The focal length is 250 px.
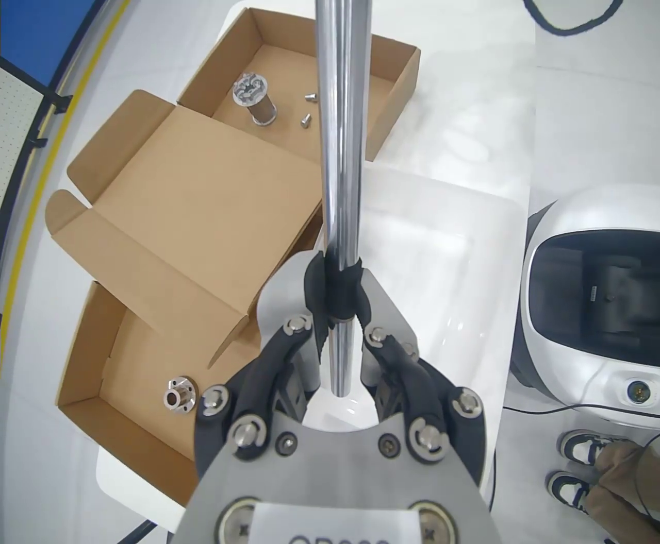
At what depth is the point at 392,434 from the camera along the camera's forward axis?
6.3cm

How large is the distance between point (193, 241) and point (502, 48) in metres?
0.548

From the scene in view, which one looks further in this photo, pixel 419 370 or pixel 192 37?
pixel 192 37

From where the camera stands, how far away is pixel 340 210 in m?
0.104

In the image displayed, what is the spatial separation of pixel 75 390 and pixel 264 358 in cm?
50.4

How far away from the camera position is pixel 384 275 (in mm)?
347

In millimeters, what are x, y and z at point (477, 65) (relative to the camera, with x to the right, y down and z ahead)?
(234, -324, 357)

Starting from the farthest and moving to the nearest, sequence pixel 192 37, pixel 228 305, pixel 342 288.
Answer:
pixel 192 37, pixel 228 305, pixel 342 288

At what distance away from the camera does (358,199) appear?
0.104 metres

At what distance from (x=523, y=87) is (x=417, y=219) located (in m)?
0.265

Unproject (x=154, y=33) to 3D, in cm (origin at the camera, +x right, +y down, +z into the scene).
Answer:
(-98.1, -136.9, 126.7)

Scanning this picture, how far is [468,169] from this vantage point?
0.343 m

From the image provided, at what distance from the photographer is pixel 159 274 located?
0.287 m

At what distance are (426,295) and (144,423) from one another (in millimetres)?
483

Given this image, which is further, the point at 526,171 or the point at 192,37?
the point at 192,37

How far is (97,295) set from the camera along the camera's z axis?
365 millimetres

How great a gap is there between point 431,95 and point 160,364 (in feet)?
1.969

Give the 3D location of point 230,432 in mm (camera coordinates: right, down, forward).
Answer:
(-25, 41, 61)

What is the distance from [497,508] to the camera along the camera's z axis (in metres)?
0.808

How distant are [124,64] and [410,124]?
184.0cm

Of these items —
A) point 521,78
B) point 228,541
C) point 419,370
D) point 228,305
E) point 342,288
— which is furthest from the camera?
point 521,78

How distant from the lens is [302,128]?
1.289 feet

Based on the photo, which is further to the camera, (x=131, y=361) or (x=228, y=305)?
(x=131, y=361)
